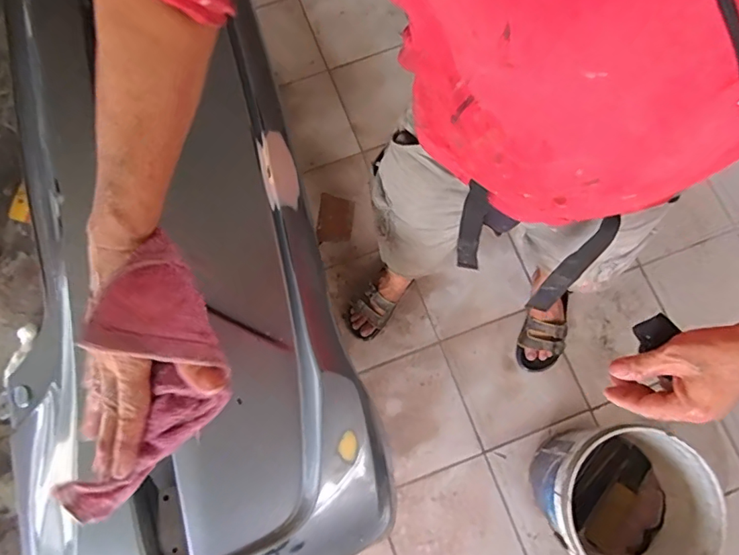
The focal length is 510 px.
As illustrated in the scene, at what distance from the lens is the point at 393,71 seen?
1533mm

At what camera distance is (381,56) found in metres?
1.550

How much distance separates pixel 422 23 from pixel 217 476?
0.615 meters

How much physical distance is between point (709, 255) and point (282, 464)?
129.5 cm

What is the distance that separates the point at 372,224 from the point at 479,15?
114.1cm

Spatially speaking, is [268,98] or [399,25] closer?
[268,98]

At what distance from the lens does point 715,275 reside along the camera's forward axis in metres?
1.376

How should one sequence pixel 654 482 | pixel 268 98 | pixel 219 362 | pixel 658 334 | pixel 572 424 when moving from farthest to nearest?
pixel 572 424
pixel 654 482
pixel 268 98
pixel 658 334
pixel 219 362

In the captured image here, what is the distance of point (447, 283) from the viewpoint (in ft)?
4.507

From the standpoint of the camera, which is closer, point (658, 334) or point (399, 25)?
point (658, 334)

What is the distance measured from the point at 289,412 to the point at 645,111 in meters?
0.607

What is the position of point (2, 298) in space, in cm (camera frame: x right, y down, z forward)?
(-56.6, 3.3, 78.3)

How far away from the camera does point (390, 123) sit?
1.492 m

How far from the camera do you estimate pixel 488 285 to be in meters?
1.364

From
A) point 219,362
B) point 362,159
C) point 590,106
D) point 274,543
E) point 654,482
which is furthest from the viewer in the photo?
point 362,159

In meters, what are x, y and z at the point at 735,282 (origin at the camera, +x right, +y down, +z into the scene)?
(0.978, 0.013, 1.354)

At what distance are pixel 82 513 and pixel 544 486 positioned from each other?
96.3 centimetres

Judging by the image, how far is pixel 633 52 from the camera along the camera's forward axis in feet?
0.867

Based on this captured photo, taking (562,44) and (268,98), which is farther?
(268,98)

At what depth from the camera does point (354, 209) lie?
143.3cm

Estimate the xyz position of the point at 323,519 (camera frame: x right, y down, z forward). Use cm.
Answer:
(-6.9, 36.5, 76.7)

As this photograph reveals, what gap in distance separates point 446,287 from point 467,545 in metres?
0.640

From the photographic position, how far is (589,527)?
1101mm
